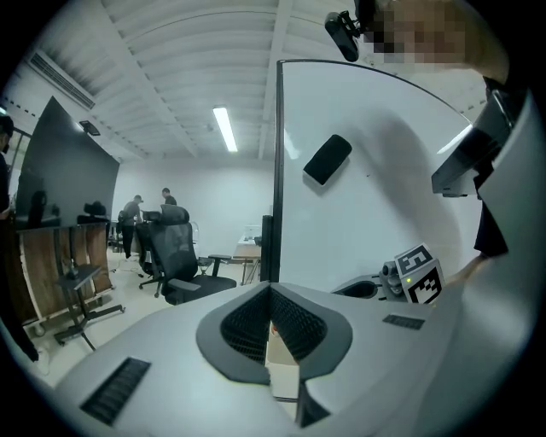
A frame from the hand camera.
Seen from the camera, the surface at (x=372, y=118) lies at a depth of 0.25 meters.
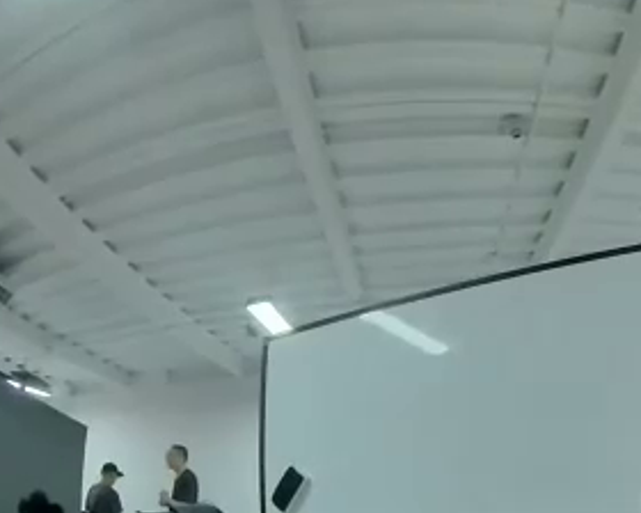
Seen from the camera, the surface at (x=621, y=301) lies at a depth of 0.59 meters.
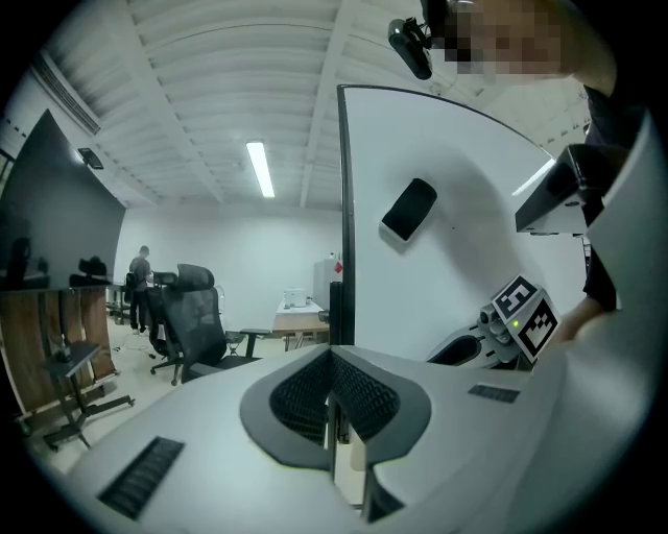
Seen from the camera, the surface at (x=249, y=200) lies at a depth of 3.00 meters.
